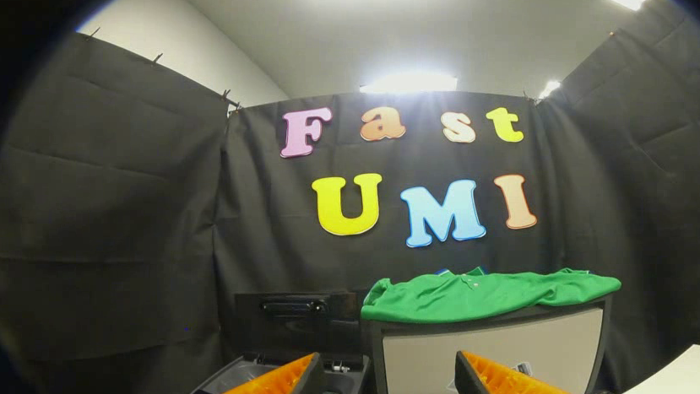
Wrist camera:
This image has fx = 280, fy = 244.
**Work out whether the point at [338, 127] or the beige cabinet at pixel [434, 385] is the more distant one.**
point at [338, 127]

**Work out whether the point at [512, 238] or the green garment at pixel [488, 294] is the more distant one.**
point at [512, 238]

**Work out whether the point at [290, 126] or the point at [254, 281] is the more distant one.**
point at [290, 126]

